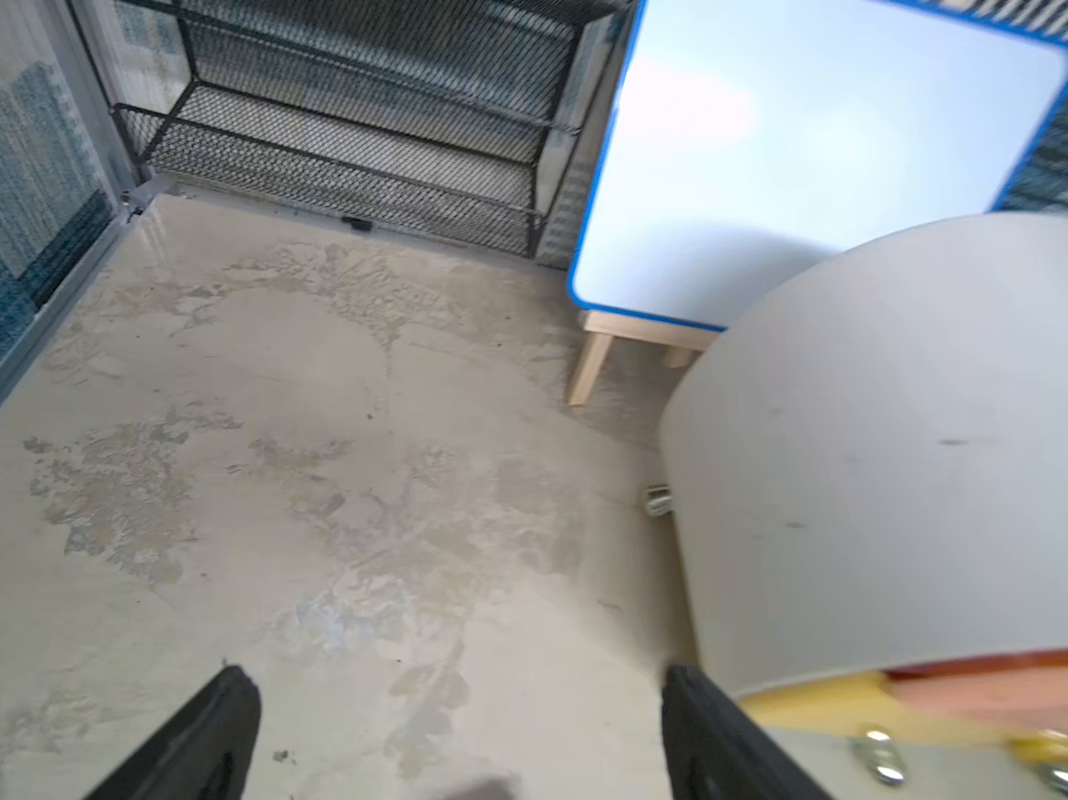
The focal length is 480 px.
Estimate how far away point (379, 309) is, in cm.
44.6
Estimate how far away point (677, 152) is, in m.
0.330
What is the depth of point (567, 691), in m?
0.299
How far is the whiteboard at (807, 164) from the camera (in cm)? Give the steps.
True size ≈ 27.9 cm
Edges: (607, 133), (1001, 195)
Size in the image = √((1001 - 607)² + (195 - 133)²) = 399 px
Depth = focal length × true size / size in the image = 480 × 27.9 / 399 = 33.6 cm
